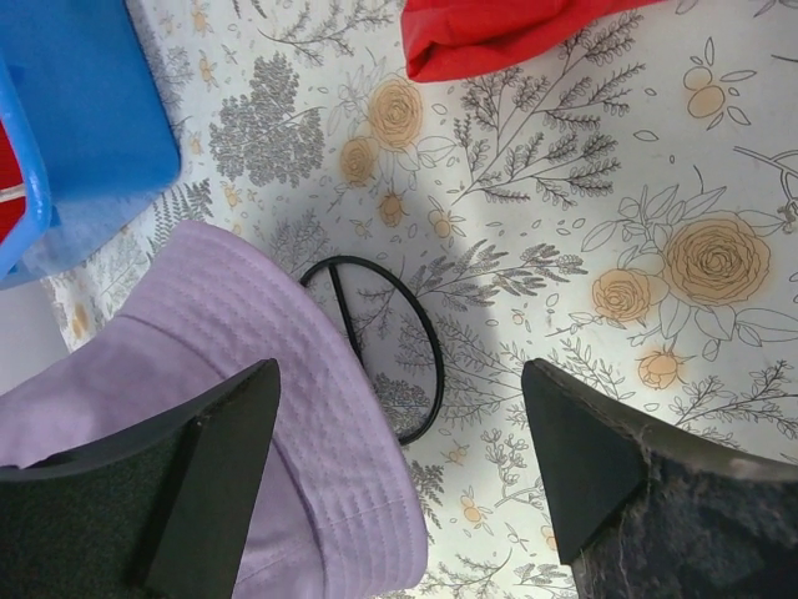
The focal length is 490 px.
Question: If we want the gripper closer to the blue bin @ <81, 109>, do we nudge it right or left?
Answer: left

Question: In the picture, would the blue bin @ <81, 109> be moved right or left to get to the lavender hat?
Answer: right

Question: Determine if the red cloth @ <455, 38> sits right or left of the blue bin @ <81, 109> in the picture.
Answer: right

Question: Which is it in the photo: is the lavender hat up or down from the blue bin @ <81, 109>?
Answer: down

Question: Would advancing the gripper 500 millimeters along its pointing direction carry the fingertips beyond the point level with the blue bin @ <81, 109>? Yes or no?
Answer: yes

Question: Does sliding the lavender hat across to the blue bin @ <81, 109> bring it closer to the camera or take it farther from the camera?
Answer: farther

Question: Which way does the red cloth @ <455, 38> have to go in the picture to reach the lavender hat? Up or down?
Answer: down

